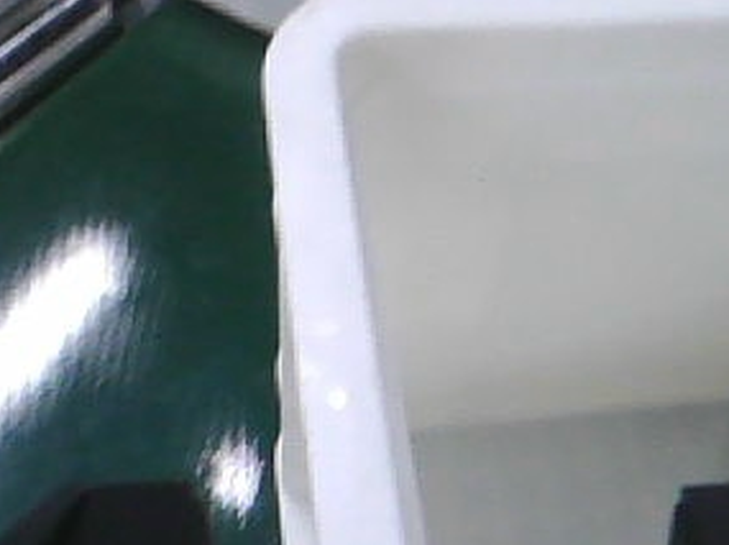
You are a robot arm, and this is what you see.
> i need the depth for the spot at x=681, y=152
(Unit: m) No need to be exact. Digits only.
0.31
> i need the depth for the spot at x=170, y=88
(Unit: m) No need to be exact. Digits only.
0.54
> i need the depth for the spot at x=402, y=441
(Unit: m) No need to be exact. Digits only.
0.23
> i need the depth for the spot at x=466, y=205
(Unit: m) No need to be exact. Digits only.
0.32
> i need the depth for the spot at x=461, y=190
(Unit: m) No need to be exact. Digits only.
0.32
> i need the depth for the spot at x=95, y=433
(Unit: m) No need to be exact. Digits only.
0.46
